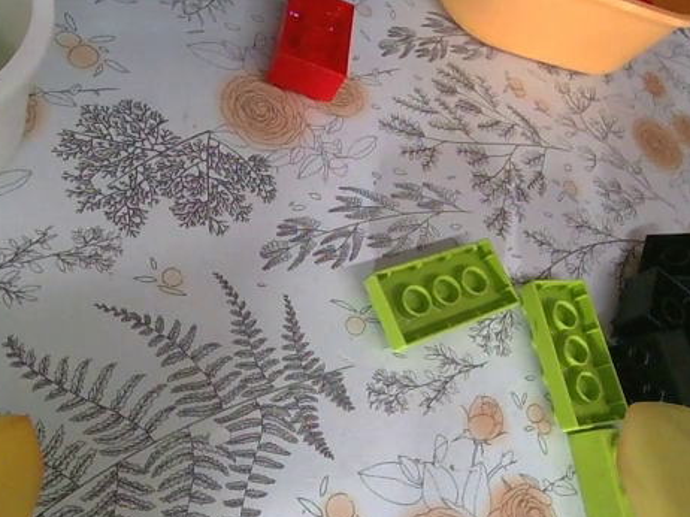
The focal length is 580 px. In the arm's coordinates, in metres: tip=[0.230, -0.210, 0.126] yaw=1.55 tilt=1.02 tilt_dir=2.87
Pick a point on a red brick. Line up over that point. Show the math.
Red brick: at (312, 38)
Going straight down, the gripper lands at: (194, 498)
Gap right in the image ≈ 0.029 m
Gap up in the image ≈ 0.186 m
Image right, in the arm's axes = (cos(yaw), sin(yaw)) = (cos(1.55), sin(1.55)) = (0.021, 1.000)
Image up, in the arm's axes = (-sin(yaw), cos(yaw)) = (-1.000, 0.021)
Move = gap right * image right + gap up * image up = 0.029 * (0.021, 1.000) + 0.186 * (-1.000, 0.021) = (-0.185, 0.033) m
Target = tip + move = (0.230, -0.210) + (-0.185, 0.033) = (0.045, -0.177) m
Distance to move = sqrt((-0.185)^2 + 0.033^2) = 0.188 m
Lined up to begin with (within 0.02 m)? 0.188 >= 0.02, so no
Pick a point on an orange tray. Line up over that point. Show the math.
Orange tray: at (551, 17)
Going straight down, the gripper lands at: (194, 498)
Gap right in the image ≈ 0.157 m
Gap up in the image ≈ 0.231 m
Image right, in the arm's axes = (cos(yaw), sin(yaw)) = (cos(1.55), sin(1.55)) = (0.021, 1.000)
Image up, in the arm's axes = (-sin(yaw), cos(yaw)) = (-1.000, 0.021)
Move = gap right * image right + gap up * image up = 0.157 * (0.021, 1.000) + 0.231 * (-1.000, 0.021) = (-0.228, 0.162) m
Target = tip + move = (0.230, -0.210) + (-0.228, 0.162) = (0.002, -0.048) m
Distance to move = sqrt((-0.228)^2 + 0.162^2) = 0.280 m
Lined up to begin with (within 0.02 m)? 0.280 >= 0.02, so no
